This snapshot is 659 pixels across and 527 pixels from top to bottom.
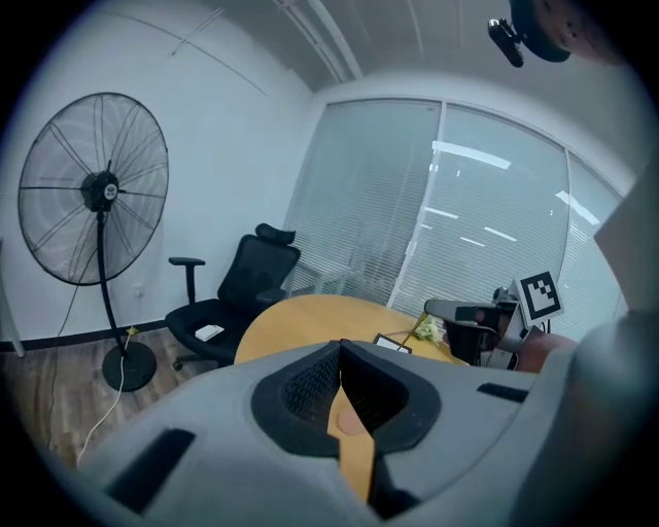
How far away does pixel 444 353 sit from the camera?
53.7cm

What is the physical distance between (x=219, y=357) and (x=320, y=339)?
47.6 cm

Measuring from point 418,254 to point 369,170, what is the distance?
26.99 inches

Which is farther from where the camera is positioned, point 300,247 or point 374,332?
point 300,247

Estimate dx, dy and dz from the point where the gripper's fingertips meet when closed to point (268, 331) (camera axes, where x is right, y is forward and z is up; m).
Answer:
(-0.202, 0.319, -0.154)

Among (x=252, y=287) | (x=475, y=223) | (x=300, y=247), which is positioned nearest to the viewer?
(x=475, y=223)

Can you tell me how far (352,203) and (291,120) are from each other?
3.207ft

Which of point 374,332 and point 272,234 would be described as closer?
point 374,332

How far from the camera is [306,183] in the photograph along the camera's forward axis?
4.088 ft

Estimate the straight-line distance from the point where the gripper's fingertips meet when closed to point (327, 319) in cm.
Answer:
52.7

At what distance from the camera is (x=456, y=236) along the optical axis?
0.772m

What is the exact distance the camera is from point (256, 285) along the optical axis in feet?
3.318

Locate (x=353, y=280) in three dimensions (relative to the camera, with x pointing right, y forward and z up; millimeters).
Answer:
(149, 1086, -120)

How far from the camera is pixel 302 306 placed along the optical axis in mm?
649

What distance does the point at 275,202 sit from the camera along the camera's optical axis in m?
1.259

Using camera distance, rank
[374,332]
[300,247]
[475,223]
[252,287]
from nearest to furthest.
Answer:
[374,332]
[475,223]
[252,287]
[300,247]

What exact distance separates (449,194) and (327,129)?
115.1 cm

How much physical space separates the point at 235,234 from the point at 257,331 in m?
1.012

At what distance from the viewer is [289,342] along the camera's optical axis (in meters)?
0.418

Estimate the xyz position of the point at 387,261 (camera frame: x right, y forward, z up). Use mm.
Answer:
(358, 978, 11)

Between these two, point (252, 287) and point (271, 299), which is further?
point (252, 287)

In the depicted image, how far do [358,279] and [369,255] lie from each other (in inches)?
7.07

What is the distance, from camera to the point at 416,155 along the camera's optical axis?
0.857 metres

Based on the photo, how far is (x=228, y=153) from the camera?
34.32 inches

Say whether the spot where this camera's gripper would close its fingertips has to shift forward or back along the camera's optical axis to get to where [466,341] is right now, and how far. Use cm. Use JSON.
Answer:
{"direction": "forward", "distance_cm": 6.0}

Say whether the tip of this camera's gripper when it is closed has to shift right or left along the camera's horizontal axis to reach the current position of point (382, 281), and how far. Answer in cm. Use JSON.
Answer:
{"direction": "right", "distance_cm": 32.1}

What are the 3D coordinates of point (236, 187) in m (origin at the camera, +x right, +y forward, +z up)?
(-0.738, 1.014, 0.583)
